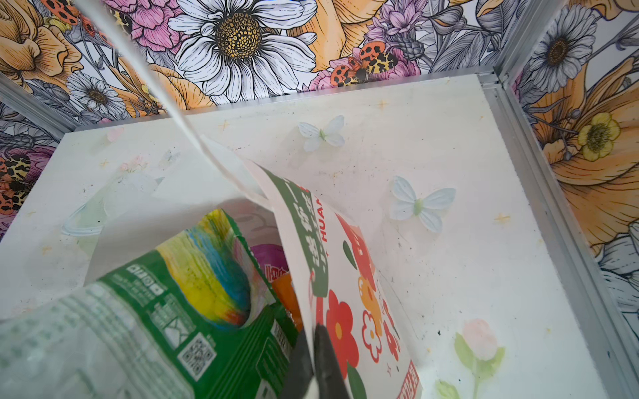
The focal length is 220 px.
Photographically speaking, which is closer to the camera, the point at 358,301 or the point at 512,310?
the point at 358,301

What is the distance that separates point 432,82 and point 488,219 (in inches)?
12.68

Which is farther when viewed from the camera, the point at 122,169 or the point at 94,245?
the point at 122,169

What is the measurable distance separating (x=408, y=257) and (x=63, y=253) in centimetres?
69.3

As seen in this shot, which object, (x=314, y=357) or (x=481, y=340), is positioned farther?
(x=481, y=340)

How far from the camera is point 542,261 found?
333mm

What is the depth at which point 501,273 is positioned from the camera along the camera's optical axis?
13.20 inches

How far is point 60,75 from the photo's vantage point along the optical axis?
55.9 centimetres

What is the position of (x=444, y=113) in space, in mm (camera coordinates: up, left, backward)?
(189, -277, -475)

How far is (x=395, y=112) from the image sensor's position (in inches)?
19.50

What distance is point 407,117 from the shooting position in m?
0.485

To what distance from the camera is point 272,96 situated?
1.970 ft

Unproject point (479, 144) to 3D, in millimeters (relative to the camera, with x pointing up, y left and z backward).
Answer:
(115, -318, -429)

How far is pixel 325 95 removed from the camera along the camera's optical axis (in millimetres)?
554

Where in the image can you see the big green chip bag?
(155,311)

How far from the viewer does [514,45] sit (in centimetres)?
46.8

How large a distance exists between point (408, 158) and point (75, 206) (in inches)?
29.88

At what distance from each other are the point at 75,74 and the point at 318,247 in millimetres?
808
